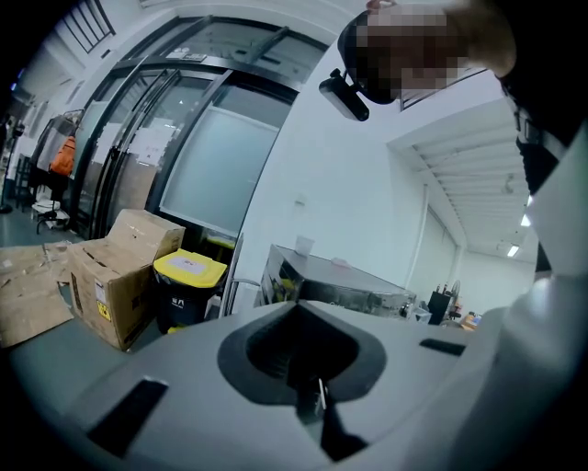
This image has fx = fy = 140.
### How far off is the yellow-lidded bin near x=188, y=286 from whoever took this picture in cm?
57.3 cm

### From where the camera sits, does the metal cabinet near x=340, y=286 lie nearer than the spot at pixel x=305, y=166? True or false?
True

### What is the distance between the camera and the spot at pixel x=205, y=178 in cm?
109.8 cm

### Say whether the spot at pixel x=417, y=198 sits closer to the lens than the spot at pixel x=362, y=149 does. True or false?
False

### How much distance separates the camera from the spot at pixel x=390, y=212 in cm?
139.3 cm

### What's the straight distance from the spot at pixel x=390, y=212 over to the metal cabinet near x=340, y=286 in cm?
151.2 cm

